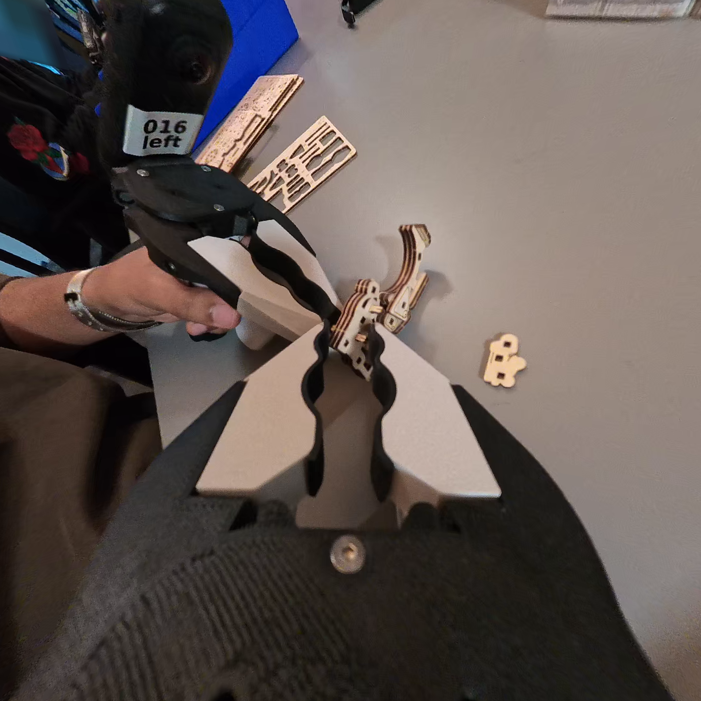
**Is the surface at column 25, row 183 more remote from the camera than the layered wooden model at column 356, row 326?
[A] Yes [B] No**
[A] Yes

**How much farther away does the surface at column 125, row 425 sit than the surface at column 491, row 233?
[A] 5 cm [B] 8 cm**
[B] 8 cm

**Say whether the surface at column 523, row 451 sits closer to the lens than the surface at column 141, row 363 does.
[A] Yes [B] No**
[A] Yes

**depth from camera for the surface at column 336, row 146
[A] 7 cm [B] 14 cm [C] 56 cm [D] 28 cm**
[D] 28 cm

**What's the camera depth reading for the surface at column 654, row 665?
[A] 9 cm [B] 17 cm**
[A] 9 cm

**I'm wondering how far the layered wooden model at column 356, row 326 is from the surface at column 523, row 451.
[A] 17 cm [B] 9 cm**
[B] 9 cm

